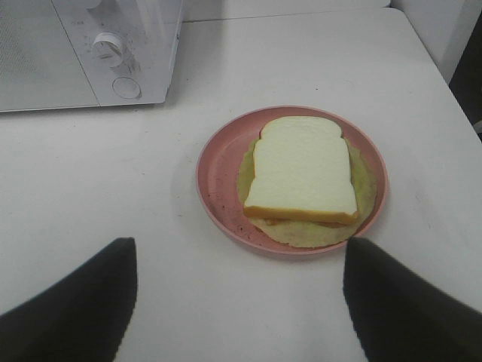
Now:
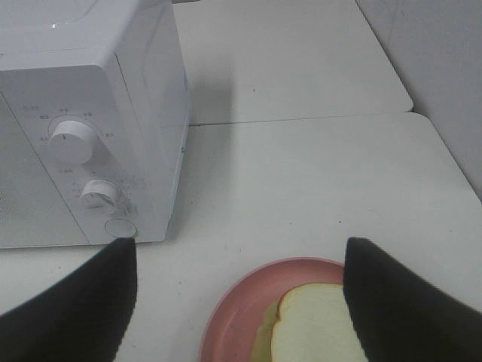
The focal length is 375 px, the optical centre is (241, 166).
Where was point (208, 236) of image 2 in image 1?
[202, 102]
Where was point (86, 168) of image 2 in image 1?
[96, 20]
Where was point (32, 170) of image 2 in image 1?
[50, 21]
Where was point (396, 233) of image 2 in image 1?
[364, 95]
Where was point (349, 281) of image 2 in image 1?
on the gripper
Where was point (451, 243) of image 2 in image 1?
[410, 100]
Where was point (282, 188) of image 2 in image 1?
[268, 67]
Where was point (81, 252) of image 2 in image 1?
[92, 114]
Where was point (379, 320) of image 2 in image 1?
on the gripper
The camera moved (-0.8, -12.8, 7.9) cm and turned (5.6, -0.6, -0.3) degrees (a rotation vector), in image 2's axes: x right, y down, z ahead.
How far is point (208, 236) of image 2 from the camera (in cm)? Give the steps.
Same point in image 1: (202, 102)
Lens distortion: small
With the camera's turn undone = (202, 102) rotated by (-5.6, 0.6, 0.3) degrees = (207, 139)
Parallax in y = 139 - 236 = -97 px
Pixels from centre = 139 - 166 = -27 px
Depth = (focal length * move down - pixels from centre * move ahead) / parallax = (375 * (-12.8) - (-27) * 7.9) / (-97) = (-4800 - (-213.3)) / (-97) = -4586.7 / (-97) = 47.3 cm
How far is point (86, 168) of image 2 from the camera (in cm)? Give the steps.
Same point in image 1: (96, 20)
Lens distortion: small
With the camera's turn undone = (96, 20) rotated by (-5.6, 0.6, 0.3) degrees = (106, 61)
Parallax in y = 61 - 168 = -107 px
Pixels from centre = 61 - 166 = -105 px
Depth = (focal length * move down - pixels from centre * move ahead) / parallax = (375 * (-12.8) - (-105) * 7.9) / (-107) = (-4800 - (-829.5)) / (-107) = -3970.5 / (-107) = 37.1 cm
